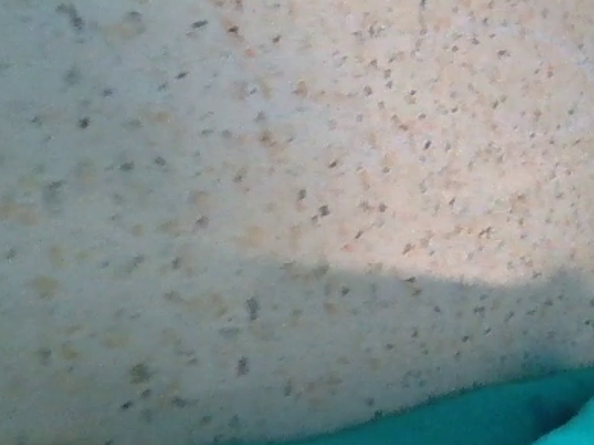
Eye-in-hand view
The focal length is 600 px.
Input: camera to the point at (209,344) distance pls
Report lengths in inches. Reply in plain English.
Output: Measured from the camera, the point at (209,344) is 4.4 in away.
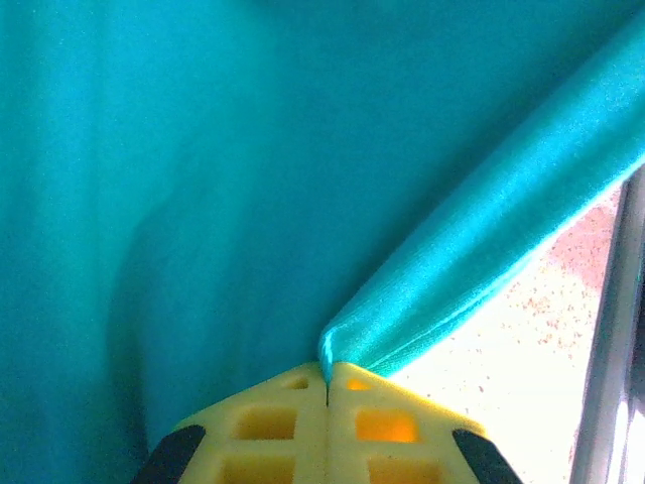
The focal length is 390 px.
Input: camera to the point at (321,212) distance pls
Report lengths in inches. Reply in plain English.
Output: Measured from the camera, the point at (321,212) is 4.7 in away.
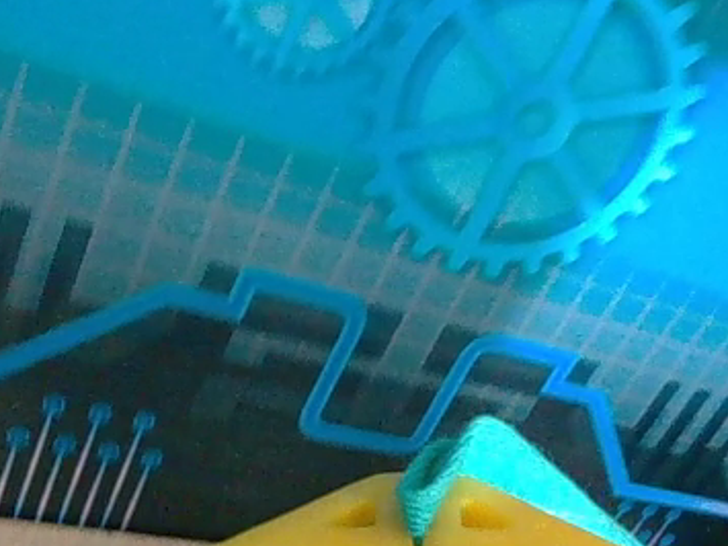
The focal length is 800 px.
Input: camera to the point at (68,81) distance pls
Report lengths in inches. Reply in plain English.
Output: Measured from the camera, the point at (68,81) is 21.0 in away.
